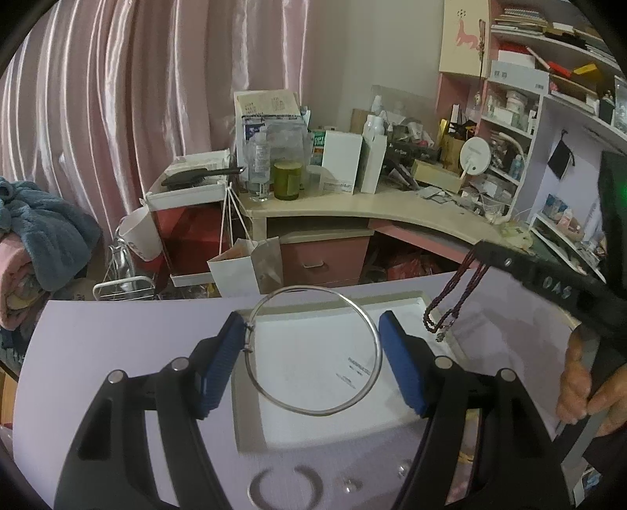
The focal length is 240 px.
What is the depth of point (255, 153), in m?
0.55
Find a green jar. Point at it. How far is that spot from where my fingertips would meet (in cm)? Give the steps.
Where the fingertips would meet: at (312, 319), depth ≈ 13.1 cm
Green jar: at (286, 170), depth ≈ 59.9 cm
Ahead = object depth - fingertip depth = 59.9 - 13.1 = 46.8 cm
Right of the fingertips ≈ -6.9 cm
Down from the fingertips ≈ -25.9 cm
Distance = √(ahead² + right² + down²) = √(46.8² + (-6.9)² + (-25.9)²) = 53.9 cm
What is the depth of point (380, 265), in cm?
109.5
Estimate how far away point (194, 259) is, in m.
0.60
